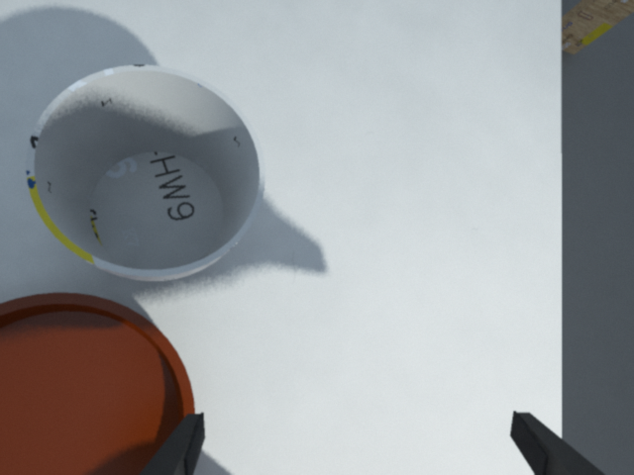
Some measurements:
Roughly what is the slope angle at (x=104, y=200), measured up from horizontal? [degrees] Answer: 0
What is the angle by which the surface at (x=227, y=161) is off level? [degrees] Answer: 81
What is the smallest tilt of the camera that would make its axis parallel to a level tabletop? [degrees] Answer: 68
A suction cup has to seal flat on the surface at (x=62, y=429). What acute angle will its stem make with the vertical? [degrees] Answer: 0
